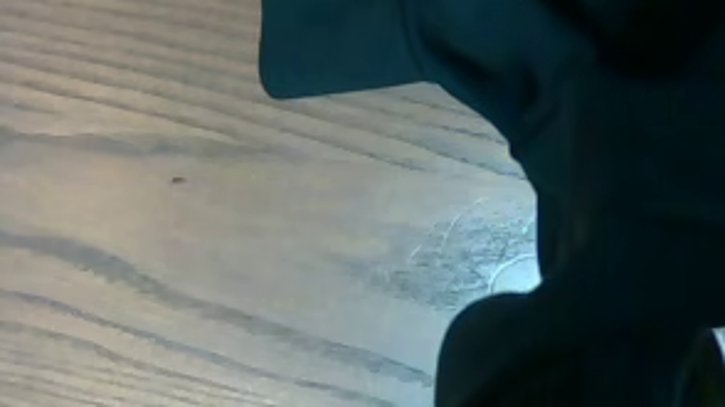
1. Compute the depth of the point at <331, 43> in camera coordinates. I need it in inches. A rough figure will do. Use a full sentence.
Along the camera's viewing axis, the point at <331, 43> is 11 in out.
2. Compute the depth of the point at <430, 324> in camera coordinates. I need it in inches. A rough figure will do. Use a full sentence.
Along the camera's viewing axis, the point at <430, 324> is 11 in out.
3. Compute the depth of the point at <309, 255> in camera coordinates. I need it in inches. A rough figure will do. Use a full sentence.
Along the camera's viewing axis, the point at <309, 255> is 12 in out.
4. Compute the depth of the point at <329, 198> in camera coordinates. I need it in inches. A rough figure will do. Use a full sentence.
Along the camera's viewing axis, the point at <329, 198> is 11 in out.
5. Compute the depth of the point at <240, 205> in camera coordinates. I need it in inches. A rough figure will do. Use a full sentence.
Along the camera's viewing axis, the point at <240, 205> is 12 in out.
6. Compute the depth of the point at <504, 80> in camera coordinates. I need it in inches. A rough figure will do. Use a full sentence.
Along the camera's viewing axis, the point at <504, 80> is 10 in out.
